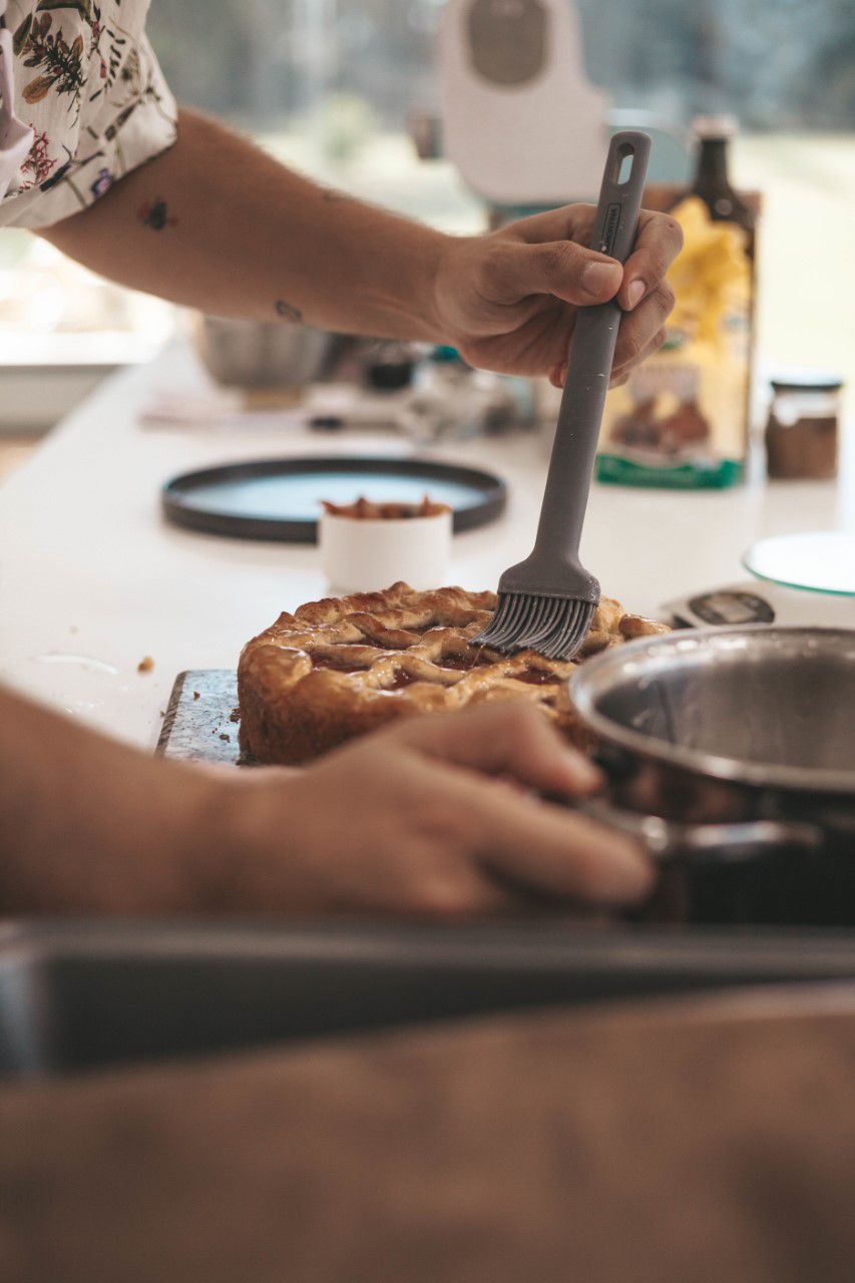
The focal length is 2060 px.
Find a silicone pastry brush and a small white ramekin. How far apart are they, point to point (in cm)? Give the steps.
Silicone pastry brush: pixel (554, 562), depth ≈ 93.6 cm
Small white ramekin: pixel (385, 550), depth ≈ 116.1 cm
Gap in the image plane ≈ 8.3 cm
Depth gap = 116.1 - 93.6 = 22.5 cm
Total distance = √(gap in the image plane² + depth gap²) = √(8.3² + 22.5²) = 24.0 cm
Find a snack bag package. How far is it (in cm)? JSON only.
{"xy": [691, 369], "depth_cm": 141.0}
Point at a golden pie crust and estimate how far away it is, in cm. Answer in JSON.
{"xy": [396, 668], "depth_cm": 90.9}
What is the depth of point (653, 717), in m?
0.758
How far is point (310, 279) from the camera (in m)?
1.220
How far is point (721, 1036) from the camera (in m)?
0.602
